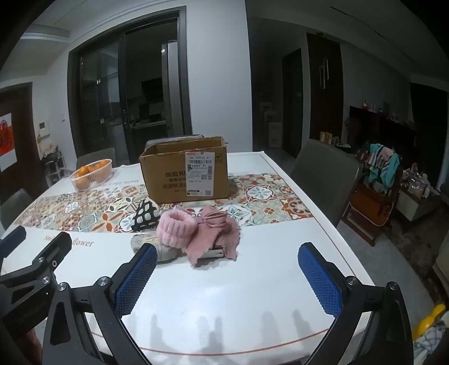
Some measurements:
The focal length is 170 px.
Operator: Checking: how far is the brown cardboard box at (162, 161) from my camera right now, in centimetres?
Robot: Approximately 42.1 cm
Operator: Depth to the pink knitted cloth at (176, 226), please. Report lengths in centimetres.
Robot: Approximately 28.9 cm
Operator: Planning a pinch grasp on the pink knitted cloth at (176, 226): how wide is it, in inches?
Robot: Approximately 2.6 in
